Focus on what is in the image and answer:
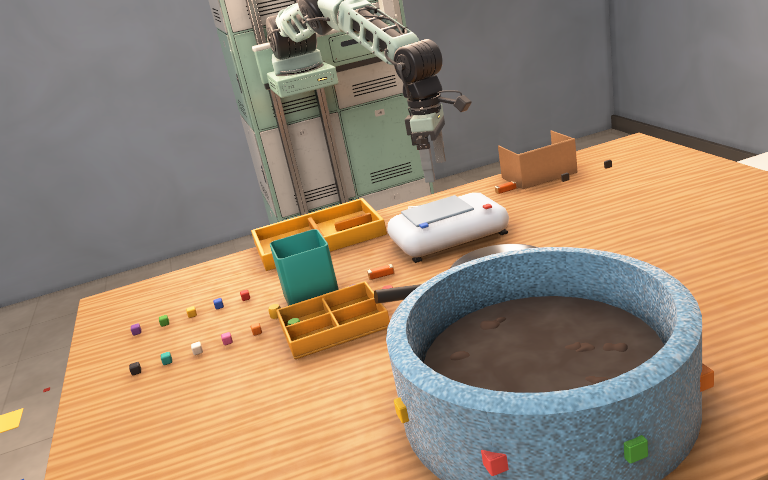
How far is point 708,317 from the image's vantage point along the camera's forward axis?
0.96 meters

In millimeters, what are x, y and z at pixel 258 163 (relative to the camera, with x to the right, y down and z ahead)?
(-425, -259, 2323)

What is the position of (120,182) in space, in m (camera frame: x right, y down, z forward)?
(-1.265, -0.276, 3.294)

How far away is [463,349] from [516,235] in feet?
1.58

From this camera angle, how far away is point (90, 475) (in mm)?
893

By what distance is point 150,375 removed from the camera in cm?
109.1

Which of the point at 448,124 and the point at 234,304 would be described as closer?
the point at 234,304

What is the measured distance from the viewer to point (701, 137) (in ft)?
11.20

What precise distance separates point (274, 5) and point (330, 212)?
0.84 m

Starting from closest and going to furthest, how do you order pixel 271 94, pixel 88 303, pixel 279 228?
1. pixel 88 303
2. pixel 279 228
3. pixel 271 94

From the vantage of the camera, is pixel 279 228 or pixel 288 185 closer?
pixel 279 228

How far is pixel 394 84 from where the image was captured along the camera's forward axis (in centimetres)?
223.6

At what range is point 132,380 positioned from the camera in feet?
3.57

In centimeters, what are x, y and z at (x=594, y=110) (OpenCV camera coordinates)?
(122.4, -75.3, 399.2)

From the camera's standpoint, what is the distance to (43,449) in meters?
2.20

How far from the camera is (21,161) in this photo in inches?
123.13

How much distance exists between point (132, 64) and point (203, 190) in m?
0.68

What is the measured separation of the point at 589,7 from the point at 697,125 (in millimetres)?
897

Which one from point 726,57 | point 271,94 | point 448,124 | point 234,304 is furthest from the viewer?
point 448,124

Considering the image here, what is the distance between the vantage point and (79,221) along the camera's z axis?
329.5cm

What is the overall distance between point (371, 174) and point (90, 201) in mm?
1667

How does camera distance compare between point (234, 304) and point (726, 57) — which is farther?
point (726, 57)

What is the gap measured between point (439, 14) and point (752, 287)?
2.80m
